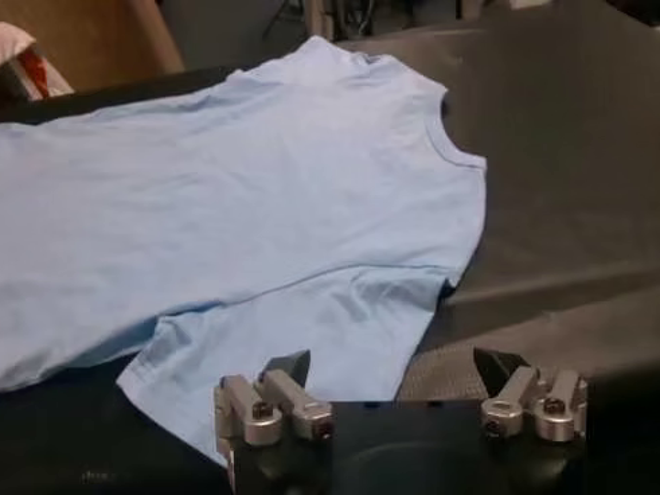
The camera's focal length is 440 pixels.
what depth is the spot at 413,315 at 27.7 centimetres
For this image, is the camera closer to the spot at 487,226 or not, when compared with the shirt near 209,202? Yes
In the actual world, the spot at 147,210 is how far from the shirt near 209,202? 5.8 centimetres
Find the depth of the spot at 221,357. 28.3 centimetres
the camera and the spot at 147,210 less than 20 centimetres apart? No
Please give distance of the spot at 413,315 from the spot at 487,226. 10.0 centimetres
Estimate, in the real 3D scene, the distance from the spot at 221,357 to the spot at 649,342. 25.6 centimetres
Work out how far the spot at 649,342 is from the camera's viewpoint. 23.4 centimetres
